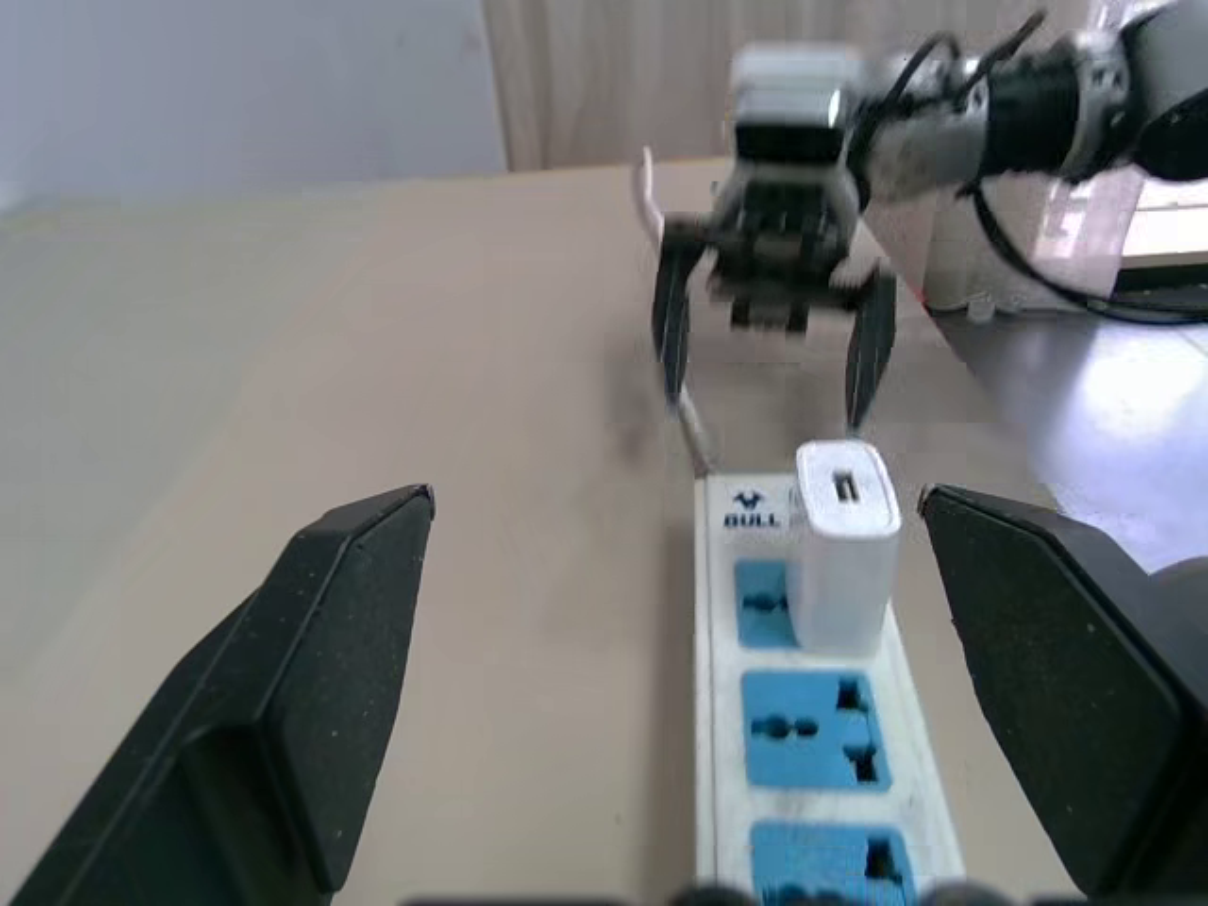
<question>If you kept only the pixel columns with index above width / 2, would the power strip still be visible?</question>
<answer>yes</answer>
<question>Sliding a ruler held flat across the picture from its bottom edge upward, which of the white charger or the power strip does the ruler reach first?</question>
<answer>the power strip</answer>
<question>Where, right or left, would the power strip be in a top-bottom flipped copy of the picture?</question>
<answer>right</answer>
